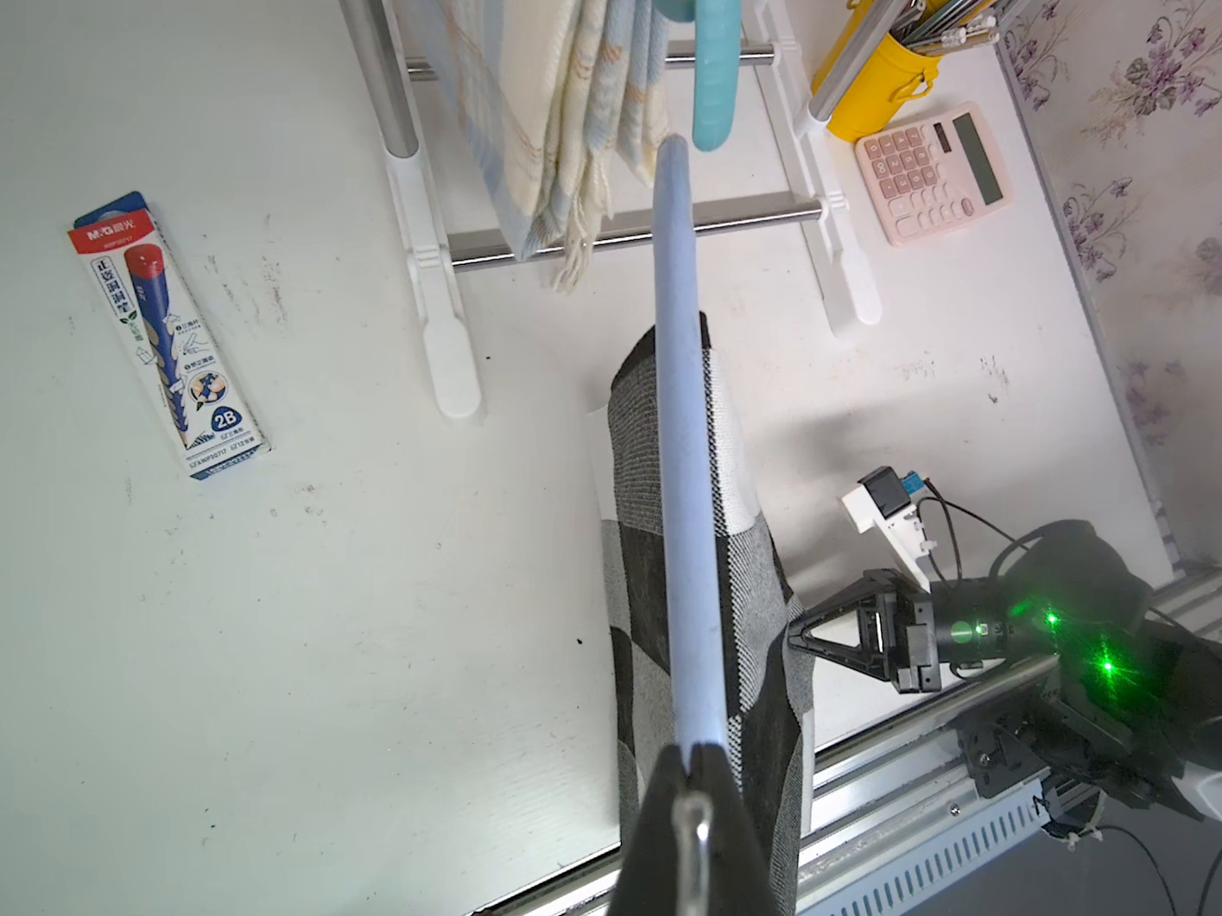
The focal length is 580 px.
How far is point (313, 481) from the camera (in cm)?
42.5
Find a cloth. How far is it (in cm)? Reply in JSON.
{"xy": [541, 32], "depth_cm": 24.3}
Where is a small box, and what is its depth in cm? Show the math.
Pixel: (166, 337)
Edge pixels: (100, 208), (230, 466)
Apparent span = √((230 − 100)² + (466 − 208)²) = 289 px
Real span ≈ 19.6 cm
Distance from the camera = focal length × real span ÷ apparent span = 580 × 19.6 ÷ 289 = 39.3 cm
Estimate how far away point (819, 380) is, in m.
0.563
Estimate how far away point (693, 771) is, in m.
0.085
